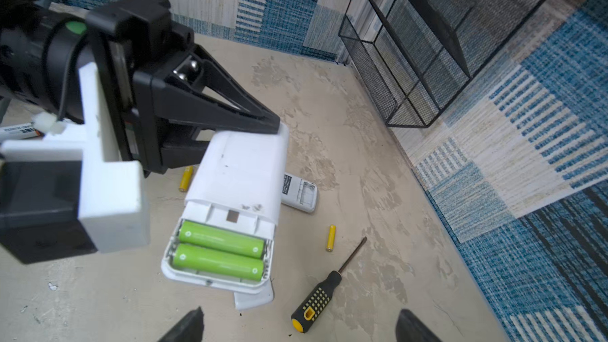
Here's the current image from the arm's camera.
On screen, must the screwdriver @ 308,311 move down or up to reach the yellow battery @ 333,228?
up
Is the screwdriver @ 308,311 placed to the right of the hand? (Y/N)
Y
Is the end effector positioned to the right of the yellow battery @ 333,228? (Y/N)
N
